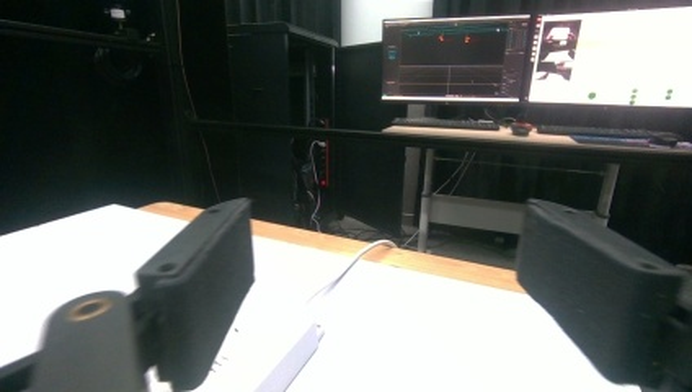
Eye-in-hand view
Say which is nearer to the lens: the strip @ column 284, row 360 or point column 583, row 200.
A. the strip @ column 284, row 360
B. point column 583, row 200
A
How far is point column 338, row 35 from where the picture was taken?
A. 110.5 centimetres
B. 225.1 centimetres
B
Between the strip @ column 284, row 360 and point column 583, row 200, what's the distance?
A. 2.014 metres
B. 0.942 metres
A
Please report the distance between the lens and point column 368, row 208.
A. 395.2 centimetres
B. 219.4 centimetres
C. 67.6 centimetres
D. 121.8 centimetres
B
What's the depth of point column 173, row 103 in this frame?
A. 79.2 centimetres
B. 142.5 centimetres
B
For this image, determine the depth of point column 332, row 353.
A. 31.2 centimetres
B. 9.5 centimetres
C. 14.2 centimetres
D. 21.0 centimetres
A
